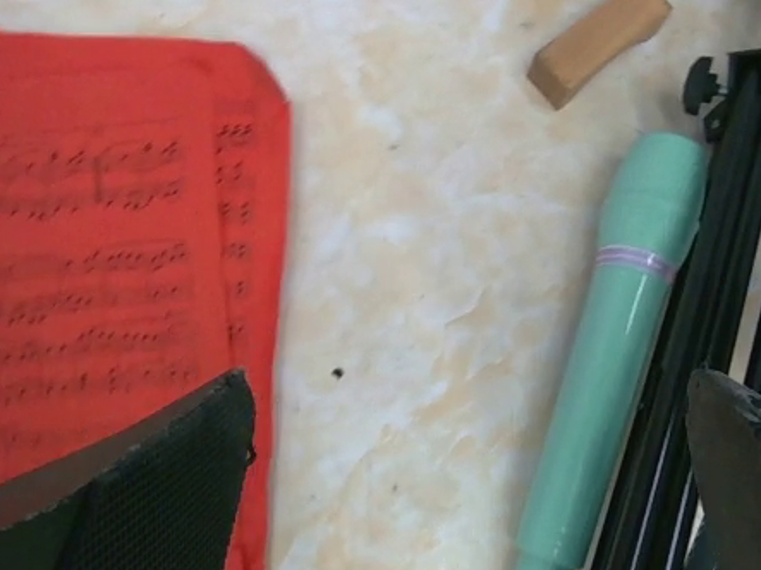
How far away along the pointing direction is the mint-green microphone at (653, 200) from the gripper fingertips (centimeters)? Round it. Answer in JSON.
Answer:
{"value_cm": 17}
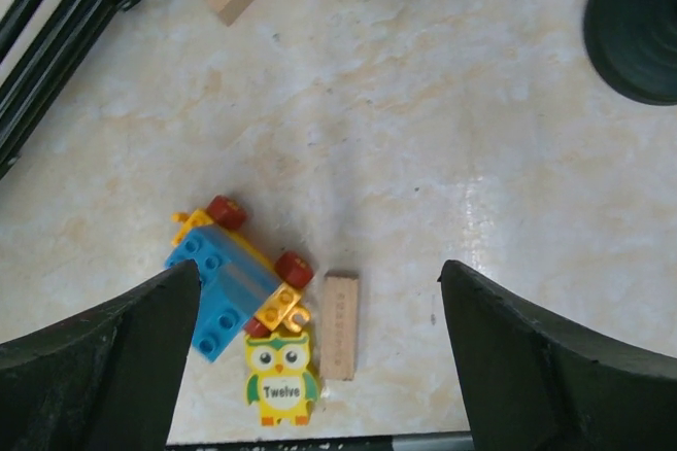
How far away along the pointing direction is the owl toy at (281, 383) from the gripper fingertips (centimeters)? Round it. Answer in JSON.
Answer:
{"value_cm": 3}
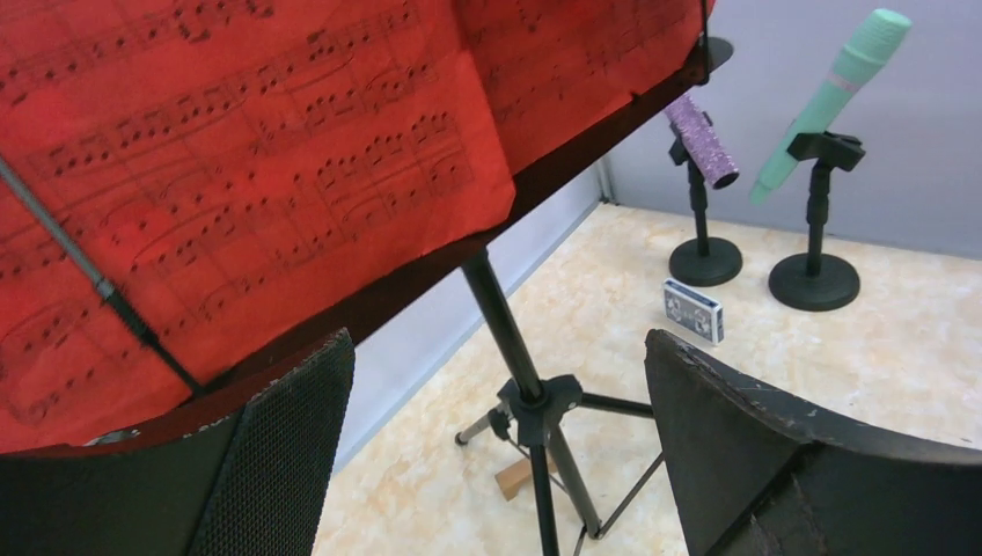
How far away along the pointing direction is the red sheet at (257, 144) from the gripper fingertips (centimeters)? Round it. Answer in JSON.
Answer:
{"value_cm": 7}
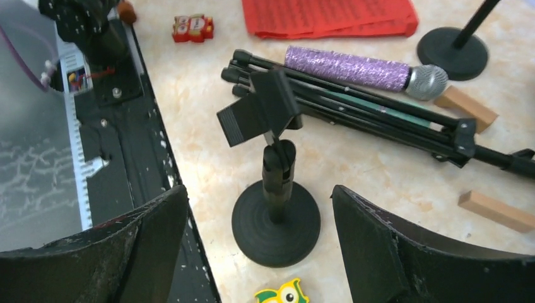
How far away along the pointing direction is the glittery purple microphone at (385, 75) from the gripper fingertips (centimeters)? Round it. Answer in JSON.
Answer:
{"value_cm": 26}
